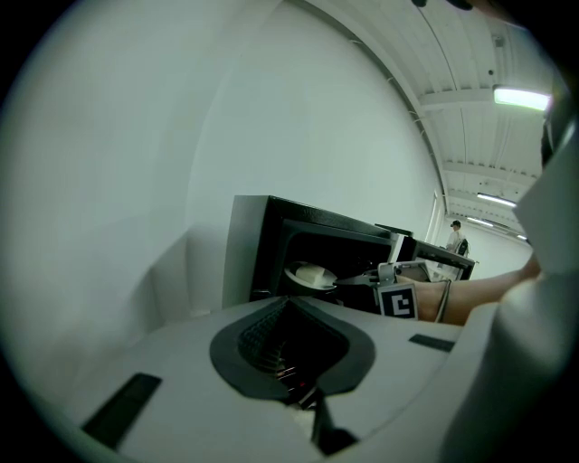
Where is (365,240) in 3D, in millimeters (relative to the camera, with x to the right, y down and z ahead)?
(138, 16, 229)

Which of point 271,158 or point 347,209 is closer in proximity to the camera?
point 271,158

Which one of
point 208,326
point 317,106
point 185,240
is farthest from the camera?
point 317,106

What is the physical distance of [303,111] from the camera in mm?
571

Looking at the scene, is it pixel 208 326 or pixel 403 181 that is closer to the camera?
pixel 208 326

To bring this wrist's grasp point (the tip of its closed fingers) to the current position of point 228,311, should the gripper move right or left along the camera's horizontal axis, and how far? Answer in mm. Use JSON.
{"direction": "left", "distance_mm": 48}

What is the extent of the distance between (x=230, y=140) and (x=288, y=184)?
0.324m

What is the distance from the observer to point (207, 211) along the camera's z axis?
516 millimetres

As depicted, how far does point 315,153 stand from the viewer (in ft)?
2.171

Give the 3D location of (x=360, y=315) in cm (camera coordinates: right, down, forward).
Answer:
(4.3, 5.1, 7.0)

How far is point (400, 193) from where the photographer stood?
1.125 m

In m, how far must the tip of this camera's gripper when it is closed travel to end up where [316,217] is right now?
0.090

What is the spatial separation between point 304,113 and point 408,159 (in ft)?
4.341

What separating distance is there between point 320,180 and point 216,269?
707 mm

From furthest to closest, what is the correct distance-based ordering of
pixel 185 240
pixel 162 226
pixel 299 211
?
pixel 185 240 > pixel 162 226 > pixel 299 211

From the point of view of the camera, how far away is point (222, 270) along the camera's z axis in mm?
605

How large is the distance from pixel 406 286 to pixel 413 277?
9.7 centimetres

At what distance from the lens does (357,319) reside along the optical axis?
0.066 metres

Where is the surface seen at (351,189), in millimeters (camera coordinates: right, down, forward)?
(401, -274, 825)

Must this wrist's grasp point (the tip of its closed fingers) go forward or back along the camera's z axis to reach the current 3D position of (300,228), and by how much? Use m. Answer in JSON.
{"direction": "forward", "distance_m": 0.044}

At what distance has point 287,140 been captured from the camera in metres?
0.581

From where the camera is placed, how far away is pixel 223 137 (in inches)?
18.03

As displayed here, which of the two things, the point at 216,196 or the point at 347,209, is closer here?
the point at 216,196

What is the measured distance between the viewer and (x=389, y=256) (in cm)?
30.9

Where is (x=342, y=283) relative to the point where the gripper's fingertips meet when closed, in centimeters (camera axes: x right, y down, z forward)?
(10.3, 5.7, 15.8)

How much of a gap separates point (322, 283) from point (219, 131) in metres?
0.657

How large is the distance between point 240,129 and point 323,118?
1.548ft
